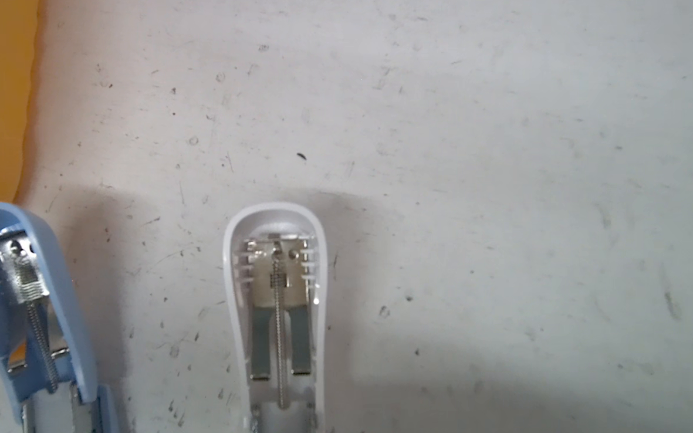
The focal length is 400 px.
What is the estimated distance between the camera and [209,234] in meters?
0.138

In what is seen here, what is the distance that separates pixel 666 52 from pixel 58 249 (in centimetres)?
22.9

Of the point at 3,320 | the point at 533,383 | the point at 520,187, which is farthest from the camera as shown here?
the point at 520,187

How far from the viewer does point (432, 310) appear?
0.136 m

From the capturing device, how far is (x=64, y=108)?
0.152 meters

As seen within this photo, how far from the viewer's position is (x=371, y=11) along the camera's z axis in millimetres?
178

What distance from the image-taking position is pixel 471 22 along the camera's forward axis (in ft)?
0.585

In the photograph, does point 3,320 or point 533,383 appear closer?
point 3,320

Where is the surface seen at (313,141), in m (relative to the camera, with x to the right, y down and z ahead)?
(-0.014, -0.027, 0.155)

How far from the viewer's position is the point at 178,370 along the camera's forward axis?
12.1cm

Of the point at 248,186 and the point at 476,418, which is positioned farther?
the point at 248,186

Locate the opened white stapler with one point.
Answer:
(277,293)

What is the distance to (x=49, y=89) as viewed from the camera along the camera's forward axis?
15.5cm

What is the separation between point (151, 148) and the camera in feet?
0.488

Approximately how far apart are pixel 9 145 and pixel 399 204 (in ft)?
0.473

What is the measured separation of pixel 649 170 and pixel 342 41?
0.121 metres

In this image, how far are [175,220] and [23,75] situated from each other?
3.36 inches

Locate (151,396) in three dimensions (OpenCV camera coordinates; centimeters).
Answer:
(-6.4, 5.5, 11.8)
